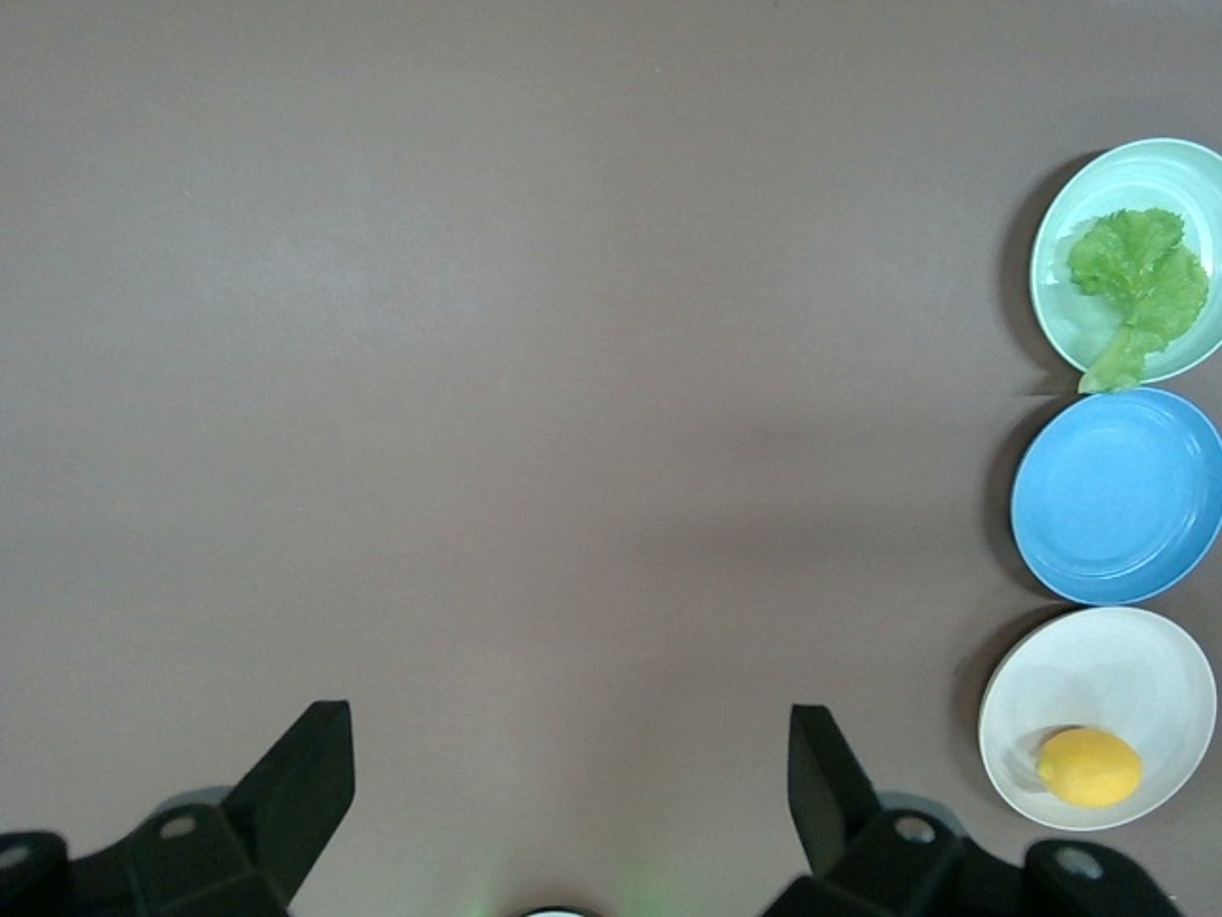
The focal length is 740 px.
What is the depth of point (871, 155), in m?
0.611
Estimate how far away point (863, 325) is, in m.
0.635
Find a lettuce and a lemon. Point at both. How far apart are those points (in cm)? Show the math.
Lettuce: pixel (1138, 277), depth ≈ 62.2 cm
Lemon: pixel (1089, 765), depth ≈ 67.2 cm
Gap in the image plane ≈ 43.4 cm
Depth gap = 67.2 − 62.2 = 5.0 cm
Total distance = √(gap in the image plane² + depth gap²) = √(43.4² + 5.0²) = 43.7 cm
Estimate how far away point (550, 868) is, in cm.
71.1
